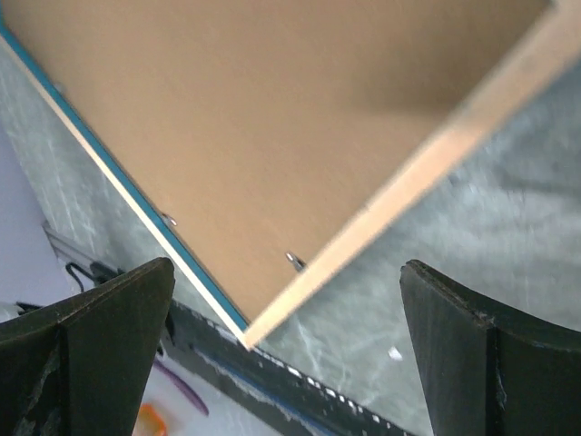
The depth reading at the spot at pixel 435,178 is 17.1cm.
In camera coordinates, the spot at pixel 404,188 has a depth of 18.5cm.
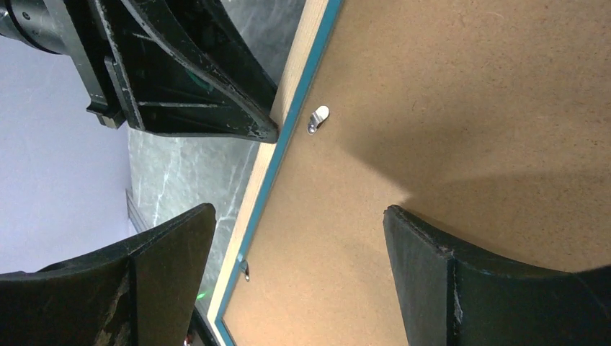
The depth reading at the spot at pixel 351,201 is 17.8cm.
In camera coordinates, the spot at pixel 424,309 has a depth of 9.6cm.
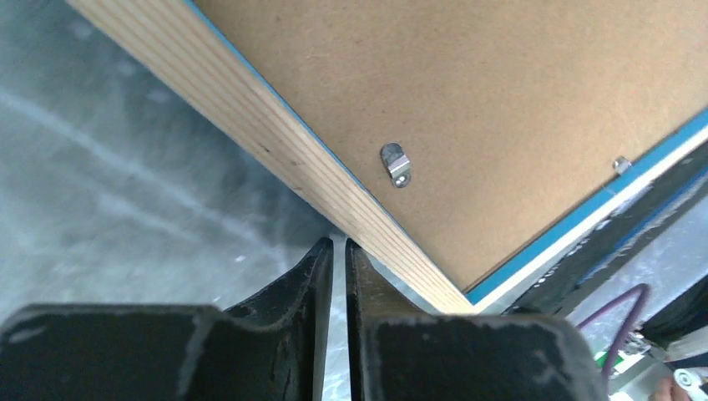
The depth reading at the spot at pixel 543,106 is 14.5cm.
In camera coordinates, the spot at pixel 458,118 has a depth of 12.9cm.
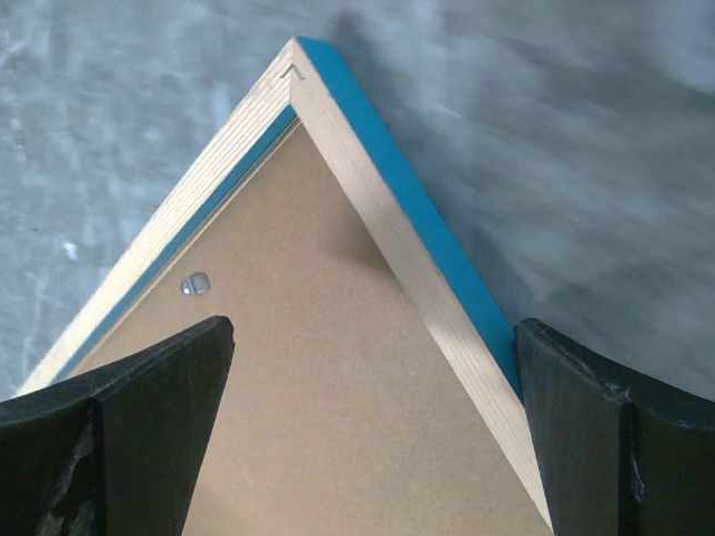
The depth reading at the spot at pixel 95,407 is 8.5cm.
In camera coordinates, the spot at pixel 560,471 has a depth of 10.6cm.
